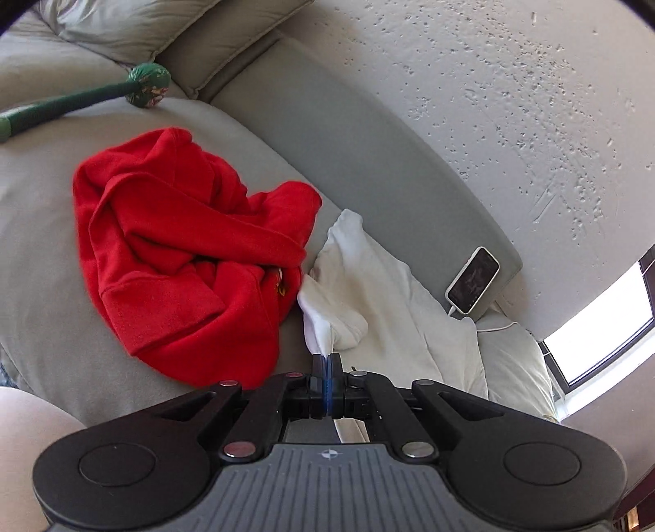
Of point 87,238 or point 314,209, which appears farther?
point 314,209

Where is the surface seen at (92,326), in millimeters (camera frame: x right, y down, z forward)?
(-148, 25, 145)

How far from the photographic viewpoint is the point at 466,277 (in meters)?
0.671

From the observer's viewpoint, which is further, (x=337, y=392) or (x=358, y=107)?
(x=358, y=107)

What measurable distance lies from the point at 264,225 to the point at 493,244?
606mm

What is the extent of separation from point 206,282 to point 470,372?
1.695 feet

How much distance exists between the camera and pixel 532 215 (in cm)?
71.2

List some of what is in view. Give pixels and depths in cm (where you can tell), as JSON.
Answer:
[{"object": "bright window", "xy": [602, 327]}, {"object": "phone", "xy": [472, 284], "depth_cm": 67.3}, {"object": "grey sofa seat", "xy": [41, 254]}, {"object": "red sweatshirt", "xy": [184, 262], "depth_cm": 20.4}, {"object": "white printed T-shirt", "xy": [380, 295], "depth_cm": 49.0}]

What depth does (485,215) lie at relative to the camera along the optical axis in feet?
2.195

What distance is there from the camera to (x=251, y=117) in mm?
622

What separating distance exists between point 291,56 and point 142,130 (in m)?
0.492

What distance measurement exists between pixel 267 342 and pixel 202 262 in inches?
3.17

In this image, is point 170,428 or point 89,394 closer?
point 170,428

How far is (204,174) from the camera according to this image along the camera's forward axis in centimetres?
24.1

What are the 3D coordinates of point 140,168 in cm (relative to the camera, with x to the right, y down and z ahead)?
(-14.3, -8.8, 18.2)

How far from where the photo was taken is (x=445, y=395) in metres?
0.088

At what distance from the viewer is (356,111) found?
627mm

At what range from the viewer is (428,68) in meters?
0.620
